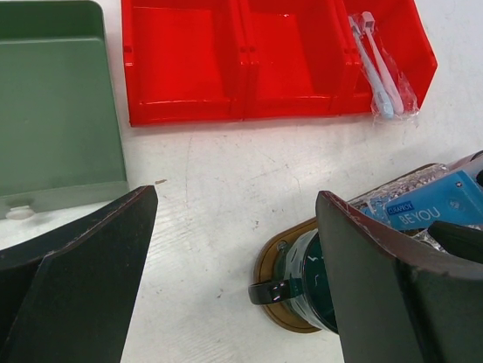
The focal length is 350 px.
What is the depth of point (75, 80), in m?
0.373
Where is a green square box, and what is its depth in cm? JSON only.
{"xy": [44, 148], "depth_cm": 34.4}
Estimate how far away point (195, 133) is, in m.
0.393
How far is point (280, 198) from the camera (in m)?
0.395
